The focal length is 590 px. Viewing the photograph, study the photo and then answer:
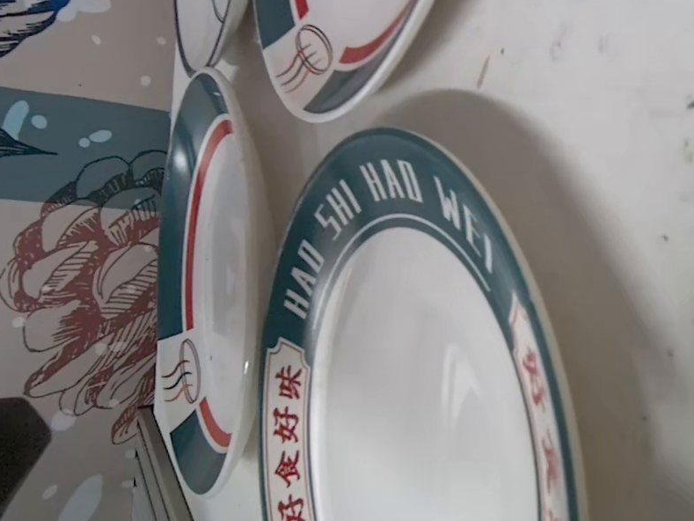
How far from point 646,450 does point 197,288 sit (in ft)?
1.097

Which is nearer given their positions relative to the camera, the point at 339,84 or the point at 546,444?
the point at 546,444

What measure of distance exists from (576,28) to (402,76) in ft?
0.267

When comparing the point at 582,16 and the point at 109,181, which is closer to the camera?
the point at 582,16

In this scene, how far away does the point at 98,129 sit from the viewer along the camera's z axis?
0.607 m

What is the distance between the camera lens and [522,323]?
4.40 inches

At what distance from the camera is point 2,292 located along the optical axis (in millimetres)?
614

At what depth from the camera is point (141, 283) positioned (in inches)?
25.54

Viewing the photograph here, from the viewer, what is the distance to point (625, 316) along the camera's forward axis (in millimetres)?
104

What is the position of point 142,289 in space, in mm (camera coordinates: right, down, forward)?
(-178, 26, 650)

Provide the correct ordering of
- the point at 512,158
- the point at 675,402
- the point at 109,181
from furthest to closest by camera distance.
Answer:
the point at 109,181 → the point at 512,158 → the point at 675,402

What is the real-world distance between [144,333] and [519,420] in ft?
1.876

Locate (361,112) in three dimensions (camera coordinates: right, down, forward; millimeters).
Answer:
(8, -50, 224)

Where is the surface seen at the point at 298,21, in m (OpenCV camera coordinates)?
(-0.015, -0.089, 0.255)

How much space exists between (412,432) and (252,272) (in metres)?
0.104

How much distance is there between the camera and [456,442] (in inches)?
6.26

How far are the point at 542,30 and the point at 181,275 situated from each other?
13.04 inches

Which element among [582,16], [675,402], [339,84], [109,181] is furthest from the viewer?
[109,181]

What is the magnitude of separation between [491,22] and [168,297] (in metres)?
0.330

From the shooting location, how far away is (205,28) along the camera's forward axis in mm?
407

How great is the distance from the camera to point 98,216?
2.044 ft

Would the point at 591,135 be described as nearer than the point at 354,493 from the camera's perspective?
Yes

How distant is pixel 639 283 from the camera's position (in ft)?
0.332
